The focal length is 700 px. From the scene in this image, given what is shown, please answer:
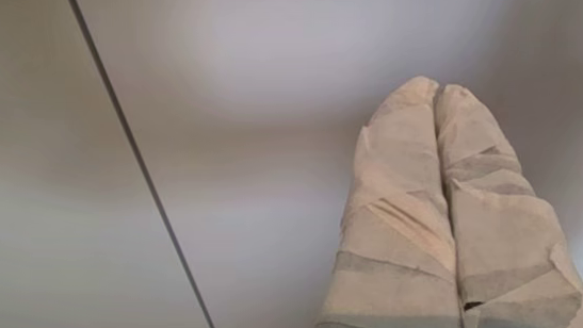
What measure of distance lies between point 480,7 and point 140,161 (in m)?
0.265

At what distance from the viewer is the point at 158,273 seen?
0.637 metres

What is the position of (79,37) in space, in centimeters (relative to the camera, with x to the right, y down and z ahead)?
(-12.2, -7.5, 41.8)

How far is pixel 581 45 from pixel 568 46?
1.0cm

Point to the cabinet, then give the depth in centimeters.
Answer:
[10,19], 40.2 centimeters

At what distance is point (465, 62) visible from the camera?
47.2cm

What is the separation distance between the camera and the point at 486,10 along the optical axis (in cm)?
43.7

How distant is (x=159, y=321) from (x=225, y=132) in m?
0.291

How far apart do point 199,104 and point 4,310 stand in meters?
0.309

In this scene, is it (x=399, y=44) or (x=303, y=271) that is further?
(x=303, y=271)

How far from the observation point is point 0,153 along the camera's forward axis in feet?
1.599

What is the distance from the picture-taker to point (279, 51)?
446 mm

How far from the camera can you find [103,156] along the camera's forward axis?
1.650 ft

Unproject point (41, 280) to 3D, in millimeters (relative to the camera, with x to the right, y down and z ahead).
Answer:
(-210, 99, 617)

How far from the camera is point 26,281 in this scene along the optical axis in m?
0.616

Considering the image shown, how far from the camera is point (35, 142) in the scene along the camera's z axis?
0.483 m
